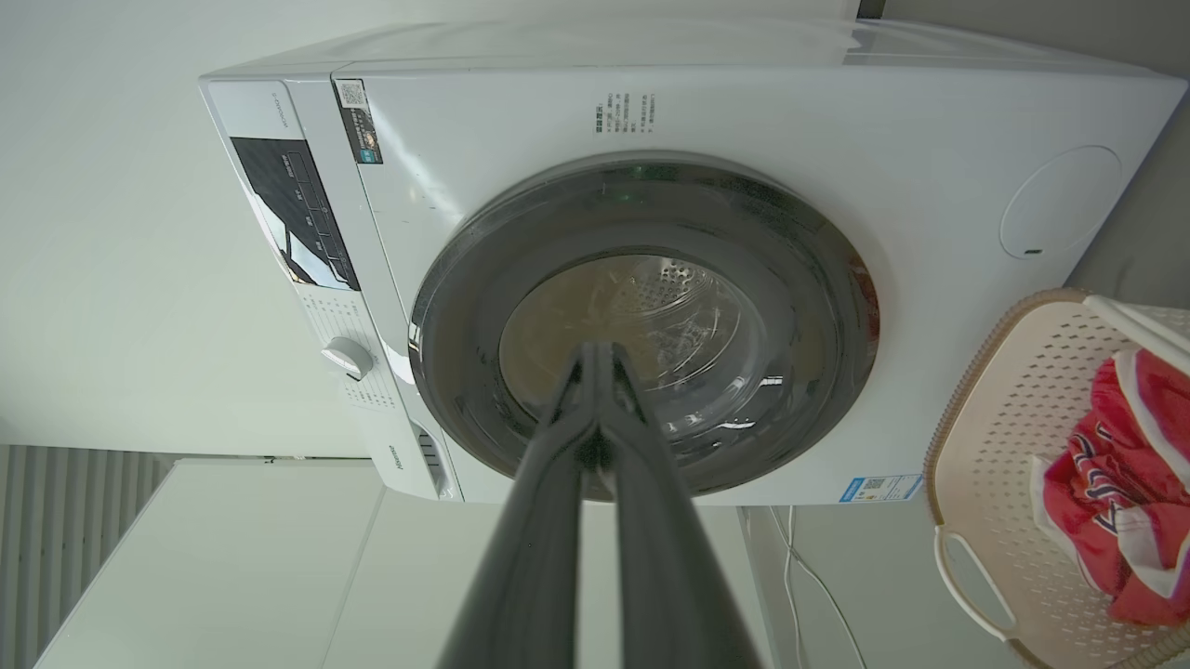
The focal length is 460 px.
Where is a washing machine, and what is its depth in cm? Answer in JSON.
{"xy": [766, 198], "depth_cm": 36.1}
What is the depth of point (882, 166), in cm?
38.3
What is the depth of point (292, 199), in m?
0.42
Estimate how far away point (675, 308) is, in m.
0.54
